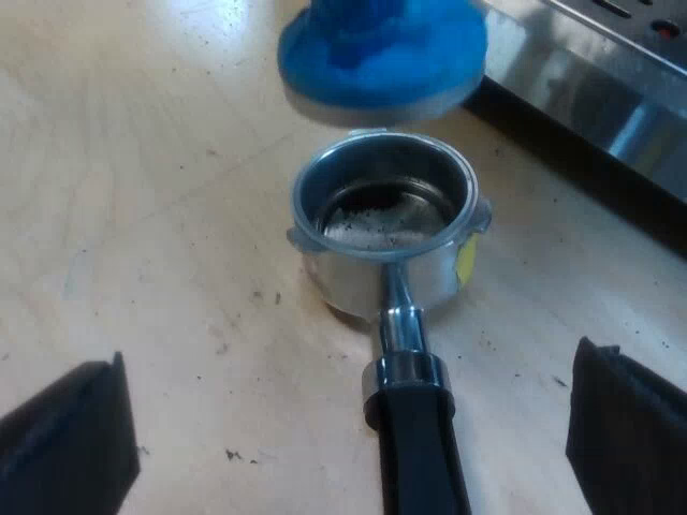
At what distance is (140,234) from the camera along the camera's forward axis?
0.24 meters

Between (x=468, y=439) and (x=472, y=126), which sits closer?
(x=468, y=439)

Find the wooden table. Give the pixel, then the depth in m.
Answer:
(140, 215), 0.248 m

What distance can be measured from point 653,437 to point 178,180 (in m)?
0.21

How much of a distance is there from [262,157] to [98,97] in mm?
81

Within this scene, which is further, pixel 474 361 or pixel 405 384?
pixel 474 361

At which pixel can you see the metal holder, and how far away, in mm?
(384, 231), 237 mm

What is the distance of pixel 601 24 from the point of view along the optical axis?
0.24 meters

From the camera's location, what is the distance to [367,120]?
0.15 metres

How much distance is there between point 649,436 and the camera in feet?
0.28

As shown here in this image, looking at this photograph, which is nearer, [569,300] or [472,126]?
[569,300]

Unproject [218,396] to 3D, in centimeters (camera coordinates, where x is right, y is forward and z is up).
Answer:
(-4.2, 20.3, -3.9)

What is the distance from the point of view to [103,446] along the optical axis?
3.72 inches

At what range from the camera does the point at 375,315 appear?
20.7 cm

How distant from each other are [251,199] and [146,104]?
2.90 inches

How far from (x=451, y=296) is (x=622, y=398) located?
13.8cm

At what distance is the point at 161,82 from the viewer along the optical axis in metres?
0.30

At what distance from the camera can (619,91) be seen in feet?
0.77

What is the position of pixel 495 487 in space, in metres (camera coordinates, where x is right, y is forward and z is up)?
(0.041, 0.190, -0.063)
